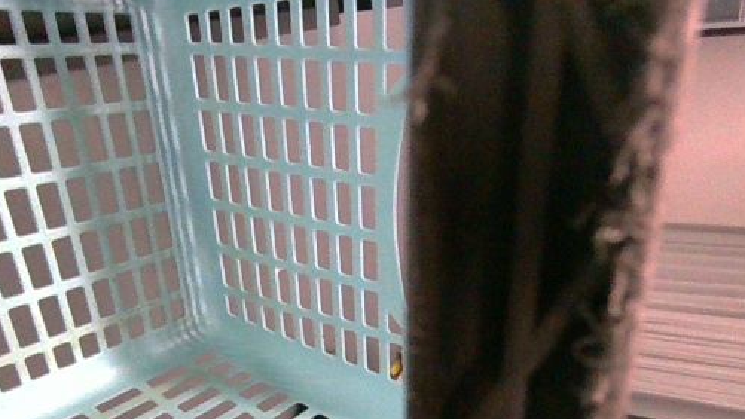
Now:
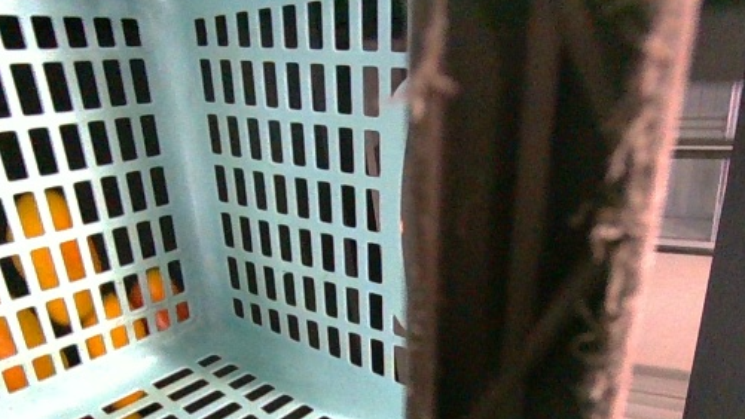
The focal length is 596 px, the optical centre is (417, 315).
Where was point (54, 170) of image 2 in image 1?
[47, 166]
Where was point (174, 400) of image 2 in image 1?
[169, 398]
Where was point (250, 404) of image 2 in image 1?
[245, 402]
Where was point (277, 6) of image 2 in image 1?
[271, 2]
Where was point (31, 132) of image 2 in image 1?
[23, 128]
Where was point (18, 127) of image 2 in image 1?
[10, 122]
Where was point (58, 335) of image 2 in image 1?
[52, 333]
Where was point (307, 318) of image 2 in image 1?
[302, 316]
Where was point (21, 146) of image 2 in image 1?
[13, 142]
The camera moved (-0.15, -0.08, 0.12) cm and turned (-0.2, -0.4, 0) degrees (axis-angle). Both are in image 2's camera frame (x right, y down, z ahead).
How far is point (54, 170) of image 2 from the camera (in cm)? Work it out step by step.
Same point in image 1: (47, 166)
Lens distortion: small
Corrected for the turn = (47, 166) rotated by (0.2, 0.4, 0) degrees = (52, 164)
Disparity in y = 164 - 170 = -6 px, too small to triangulate
Depth: about 28.3 cm
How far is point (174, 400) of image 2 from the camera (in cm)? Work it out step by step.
Same point in image 1: (169, 398)
Lens distortion: small
Corrected for the turn = (169, 398) rotated by (0.2, 0.4, 0) degrees = (174, 396)
Disparity in y = 396 - 400 = -4 px, too small to triangulate
Depth: about 33.0 cm
